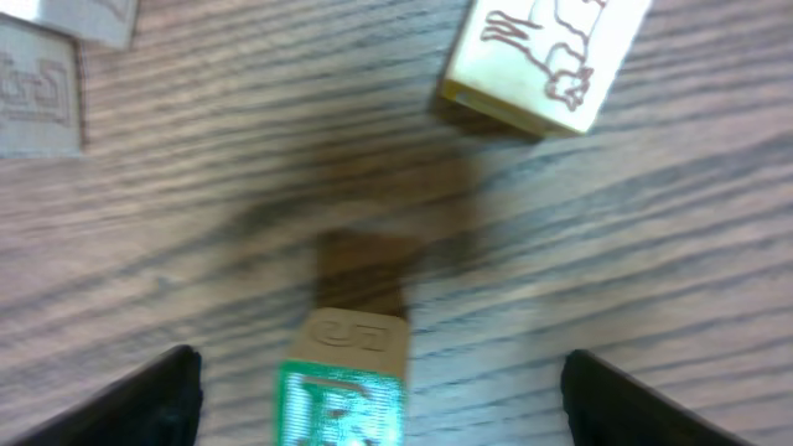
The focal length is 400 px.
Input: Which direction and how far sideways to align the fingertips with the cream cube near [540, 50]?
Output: Right 2.8cm.
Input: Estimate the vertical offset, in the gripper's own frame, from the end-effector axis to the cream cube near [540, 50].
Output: Up 6.9cm.
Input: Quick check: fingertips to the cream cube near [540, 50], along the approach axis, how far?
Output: 0.9cm.
